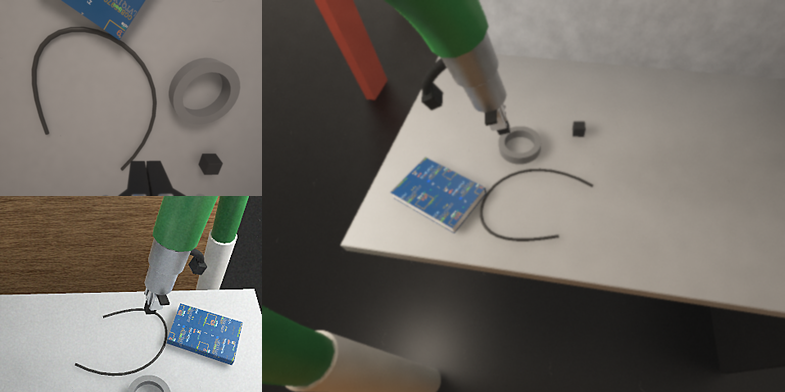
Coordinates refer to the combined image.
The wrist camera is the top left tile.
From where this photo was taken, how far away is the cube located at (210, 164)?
0.358 m

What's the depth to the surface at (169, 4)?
0.255 m

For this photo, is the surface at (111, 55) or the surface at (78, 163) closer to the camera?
the surface at (111, 55)

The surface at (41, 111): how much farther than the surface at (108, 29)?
0.060 m

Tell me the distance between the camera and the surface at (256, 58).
0.305 m

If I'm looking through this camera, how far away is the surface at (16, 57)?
0.262 m

